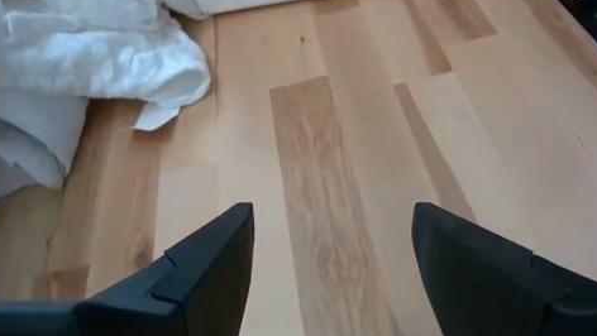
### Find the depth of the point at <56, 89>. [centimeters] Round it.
29 centimeters

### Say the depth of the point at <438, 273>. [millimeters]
91 millimeters

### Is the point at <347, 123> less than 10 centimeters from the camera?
no

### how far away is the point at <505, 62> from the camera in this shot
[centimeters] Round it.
29 centimeters

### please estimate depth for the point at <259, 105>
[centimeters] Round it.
31 centimeters

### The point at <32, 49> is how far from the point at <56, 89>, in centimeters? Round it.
3 centimeters

